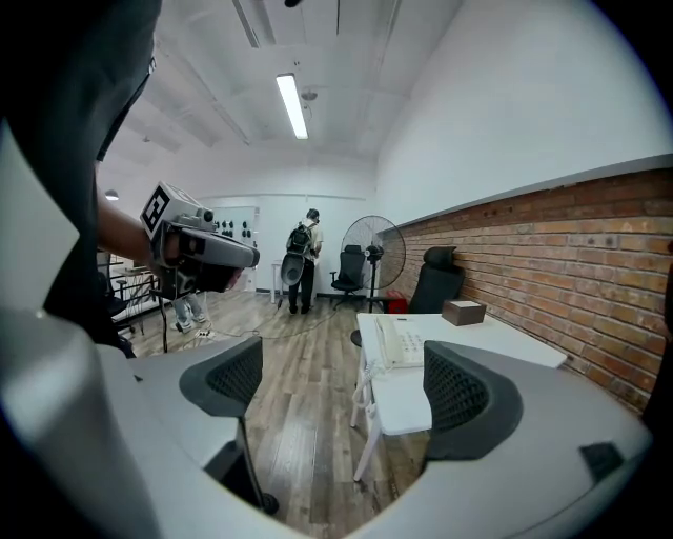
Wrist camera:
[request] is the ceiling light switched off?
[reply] No, the ceiling light is on.
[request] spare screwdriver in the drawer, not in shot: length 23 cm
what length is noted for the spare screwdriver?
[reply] The spare screwdriver is noted as 23 cm long.
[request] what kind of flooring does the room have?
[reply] The floor is wood-look planks in grey-brown tones.
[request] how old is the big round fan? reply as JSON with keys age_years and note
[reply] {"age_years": null, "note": "can't tell the fan's age from a photo"}
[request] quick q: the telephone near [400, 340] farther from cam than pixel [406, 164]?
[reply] No
